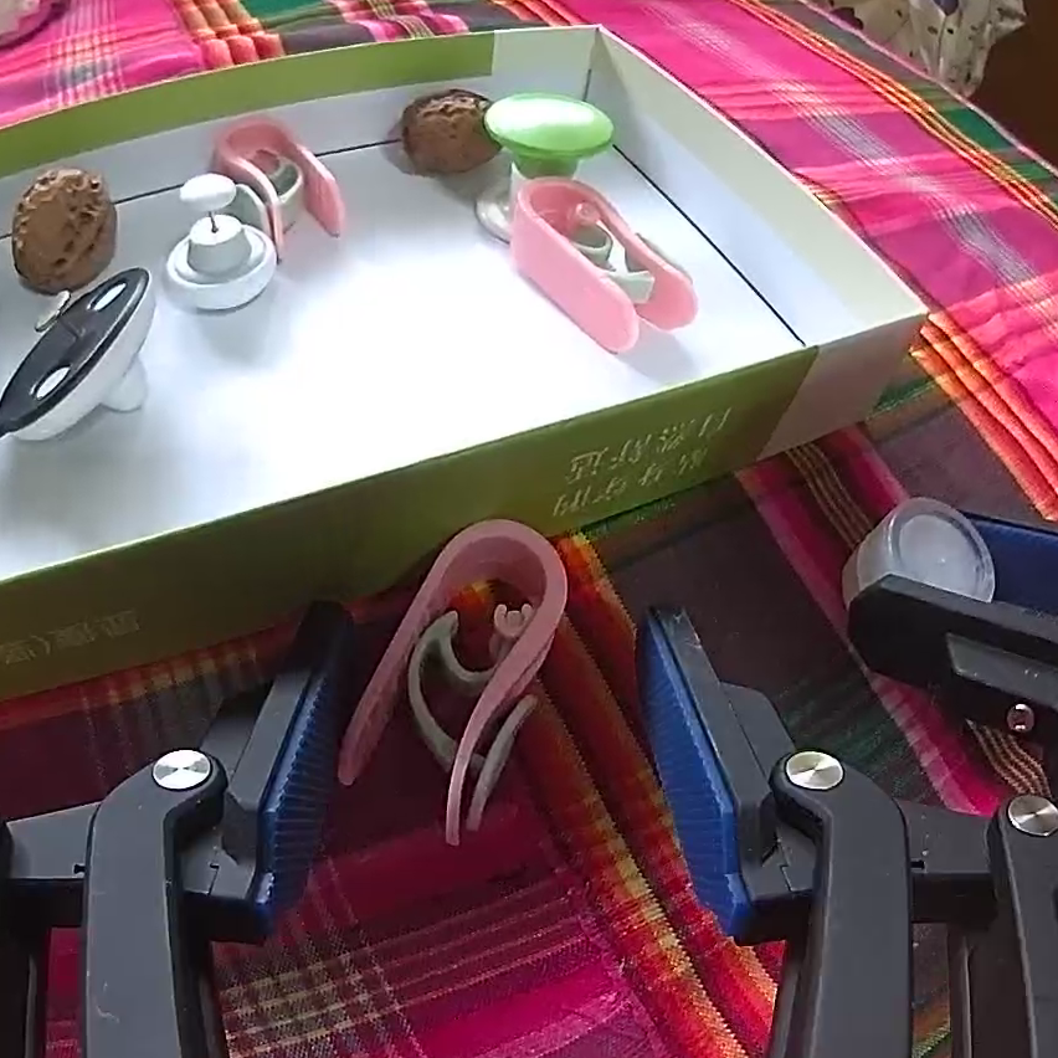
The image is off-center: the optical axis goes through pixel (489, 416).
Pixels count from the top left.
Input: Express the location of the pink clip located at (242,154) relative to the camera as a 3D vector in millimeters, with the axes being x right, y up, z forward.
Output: (-67, 74, 188)
